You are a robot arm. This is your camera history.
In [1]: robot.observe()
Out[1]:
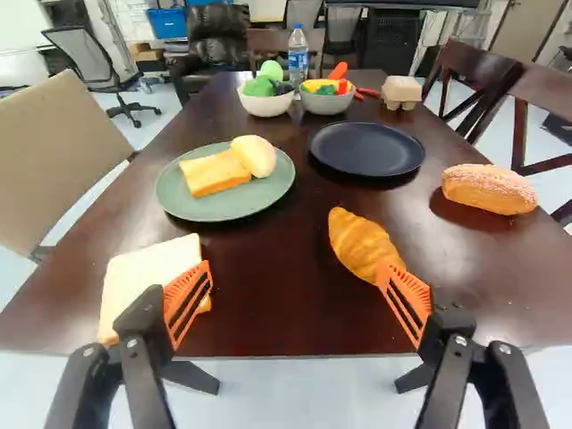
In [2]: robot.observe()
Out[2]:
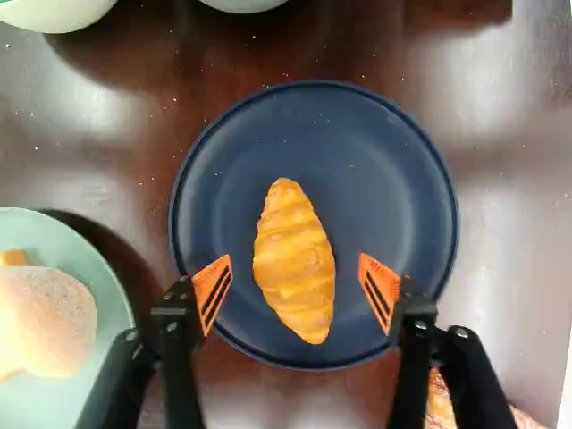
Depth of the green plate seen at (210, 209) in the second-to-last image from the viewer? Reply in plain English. The camera depth at the green plate seen at (210, 209) in the second-to-last image is 35.5 cm.
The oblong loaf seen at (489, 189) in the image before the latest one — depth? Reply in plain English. The estimated depth of the oblong loaf seen at (489, 189) in the image before the latest one from the camera is 33.0 cm.
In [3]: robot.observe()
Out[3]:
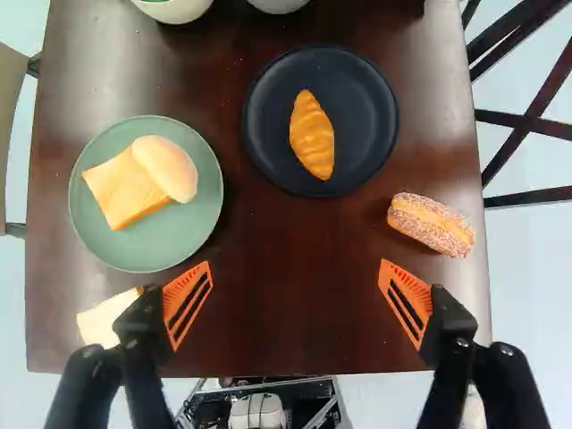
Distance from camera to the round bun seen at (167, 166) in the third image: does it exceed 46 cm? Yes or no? no
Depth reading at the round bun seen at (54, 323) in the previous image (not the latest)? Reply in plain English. Relative to the camera, the round bun seen at (54, 323) in the previous image (not the latest) sits at a depth of 16.3 cm.
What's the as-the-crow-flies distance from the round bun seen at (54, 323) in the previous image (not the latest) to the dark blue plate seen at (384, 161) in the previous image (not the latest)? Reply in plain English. The round bun seen at (54, 323) in the previous image (not the latest) and the dark blue plate seen at (384, 161) in the previous image (not the latest) are 31.1 cm apart.
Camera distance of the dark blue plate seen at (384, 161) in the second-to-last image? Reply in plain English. The camera sees the dark blue plate seen at (384, 161) in the second-to-last image at a depth of 19.8 cm.
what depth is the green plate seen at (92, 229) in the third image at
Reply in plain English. The green plate seen at (92, 229) in the third image is at a depth of 35.0 cm.
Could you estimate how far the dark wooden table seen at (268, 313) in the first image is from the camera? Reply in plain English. The dark wooden table seen at (268, 313) in the first image is at a depth of 24.5 cm.
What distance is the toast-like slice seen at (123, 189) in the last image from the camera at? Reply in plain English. Seen from the camera, the toast-like slice seen at (123, 189) in the last image lies at a depth of 34.2 cm.
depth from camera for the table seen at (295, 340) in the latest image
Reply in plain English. From the lens, the table seen at (295, 340) in the latest image is about 35.0 cm away.
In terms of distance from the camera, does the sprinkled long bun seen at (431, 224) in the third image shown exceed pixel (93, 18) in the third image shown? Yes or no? no
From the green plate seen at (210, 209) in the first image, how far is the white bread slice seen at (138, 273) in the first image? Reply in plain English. Straight-line distance, the green plate seen at (210, 209) in the first image to the white bread slice seen at (138, 273) in the first image: 13.7 cm.
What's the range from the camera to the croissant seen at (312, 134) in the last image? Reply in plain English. The croissant seen at (312, 134) in the last image lies at roughly 31.9 cm from the camera.
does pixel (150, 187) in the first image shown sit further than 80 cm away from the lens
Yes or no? no
